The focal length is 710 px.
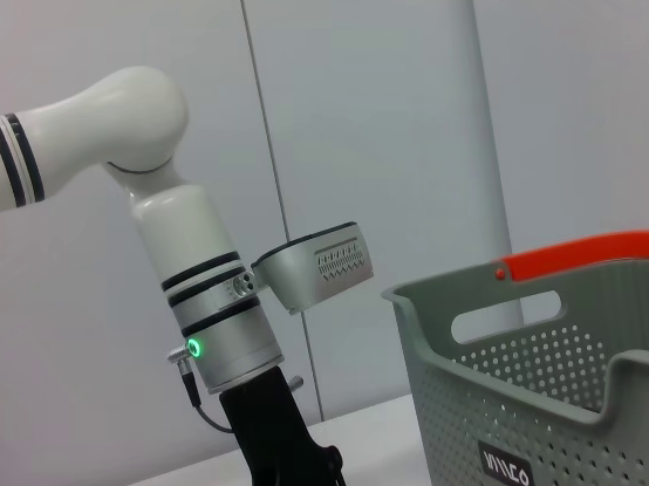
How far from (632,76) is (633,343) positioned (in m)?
0.243

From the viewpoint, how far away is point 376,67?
898 mm

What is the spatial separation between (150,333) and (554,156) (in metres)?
0.507

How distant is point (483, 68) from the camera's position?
0.912 meters

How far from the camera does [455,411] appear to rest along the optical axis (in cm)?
47.6

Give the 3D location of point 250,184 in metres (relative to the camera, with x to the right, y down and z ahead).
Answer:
(-0.090, -0.071, 0.863)

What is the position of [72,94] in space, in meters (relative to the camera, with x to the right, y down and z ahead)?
(-0.281, -0.166, 0.800)

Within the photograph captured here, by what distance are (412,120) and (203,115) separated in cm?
26.9

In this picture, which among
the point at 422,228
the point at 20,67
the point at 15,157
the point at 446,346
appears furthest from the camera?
the point at 422,228

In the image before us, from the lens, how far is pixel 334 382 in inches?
35.87

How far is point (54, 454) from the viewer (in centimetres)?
81.6

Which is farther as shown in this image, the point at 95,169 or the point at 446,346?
the point at 95,169

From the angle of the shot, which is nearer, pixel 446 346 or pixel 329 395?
pixel 446 346

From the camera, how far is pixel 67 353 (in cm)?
81.3

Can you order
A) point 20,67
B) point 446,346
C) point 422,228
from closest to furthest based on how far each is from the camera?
point 446,346 < point 20,67 < point 422,228

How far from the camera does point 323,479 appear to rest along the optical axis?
512 mm

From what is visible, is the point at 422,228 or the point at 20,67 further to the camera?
the point at 422,228

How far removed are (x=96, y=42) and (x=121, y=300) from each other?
293mm

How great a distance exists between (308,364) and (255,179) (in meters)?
0.243

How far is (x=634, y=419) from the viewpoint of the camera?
308 millimetres

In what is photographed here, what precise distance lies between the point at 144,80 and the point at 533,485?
1.180 feet

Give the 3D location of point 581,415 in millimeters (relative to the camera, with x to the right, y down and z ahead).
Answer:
(122, 82, 337)

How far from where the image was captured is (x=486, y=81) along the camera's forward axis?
909 mm
